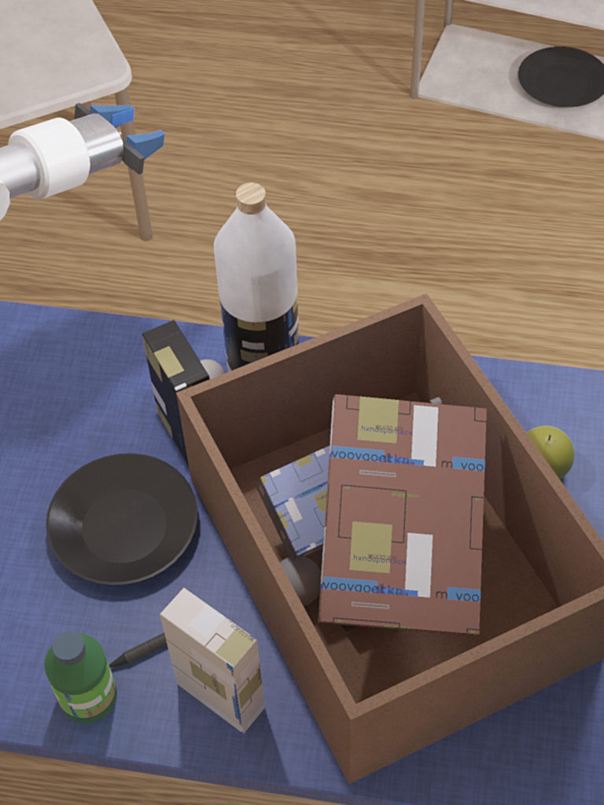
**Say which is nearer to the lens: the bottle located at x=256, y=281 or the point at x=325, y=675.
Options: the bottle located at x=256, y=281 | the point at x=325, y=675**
the point at x=325, y=675

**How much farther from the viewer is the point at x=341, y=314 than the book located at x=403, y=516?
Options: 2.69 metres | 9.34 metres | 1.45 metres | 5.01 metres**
1.45 metres

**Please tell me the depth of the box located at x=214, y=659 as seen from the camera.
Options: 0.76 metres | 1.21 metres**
1.21 metres

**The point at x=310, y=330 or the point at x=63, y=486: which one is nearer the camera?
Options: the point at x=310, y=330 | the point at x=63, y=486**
the point at x=63, y=486

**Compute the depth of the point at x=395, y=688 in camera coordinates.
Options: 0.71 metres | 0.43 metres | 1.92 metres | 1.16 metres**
1.16 metres

